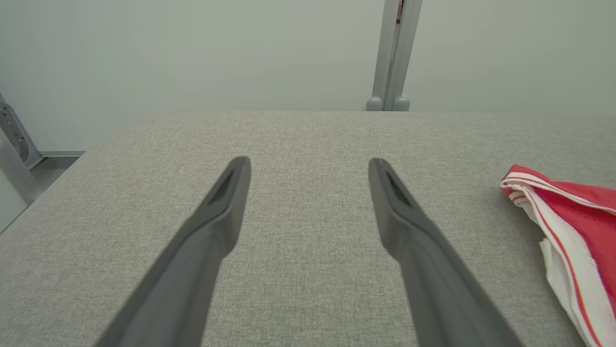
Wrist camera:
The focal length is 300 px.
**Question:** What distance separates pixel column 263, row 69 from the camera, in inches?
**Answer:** around 27.1 inches

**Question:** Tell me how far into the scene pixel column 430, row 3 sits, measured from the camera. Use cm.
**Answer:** around 60.5 centimeters

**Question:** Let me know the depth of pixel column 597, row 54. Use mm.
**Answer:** around 675 millimeters

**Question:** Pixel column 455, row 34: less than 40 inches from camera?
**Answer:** yep

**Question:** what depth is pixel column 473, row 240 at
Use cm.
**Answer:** around 23.2 centimeters

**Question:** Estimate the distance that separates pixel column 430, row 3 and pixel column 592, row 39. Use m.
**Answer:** around 0.406 meters

